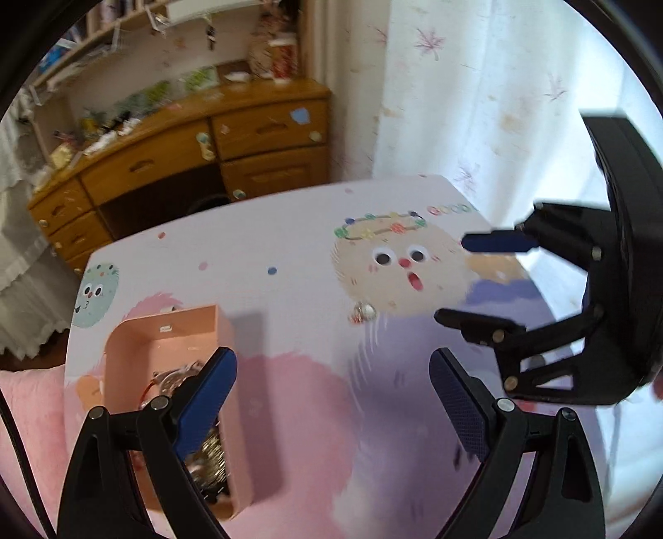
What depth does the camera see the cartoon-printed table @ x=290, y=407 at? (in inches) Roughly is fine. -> 8 in
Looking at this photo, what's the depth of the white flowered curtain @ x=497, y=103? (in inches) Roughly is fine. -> 9 in
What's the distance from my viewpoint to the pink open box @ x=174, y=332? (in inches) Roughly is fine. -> 9 in
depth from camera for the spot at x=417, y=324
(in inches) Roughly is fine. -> 10 in
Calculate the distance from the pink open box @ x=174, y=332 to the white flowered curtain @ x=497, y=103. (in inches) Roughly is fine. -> 19 in
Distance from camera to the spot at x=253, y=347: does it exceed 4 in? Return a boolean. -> true
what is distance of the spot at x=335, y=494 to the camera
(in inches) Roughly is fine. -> 6 in
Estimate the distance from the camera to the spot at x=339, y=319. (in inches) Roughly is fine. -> 10 in
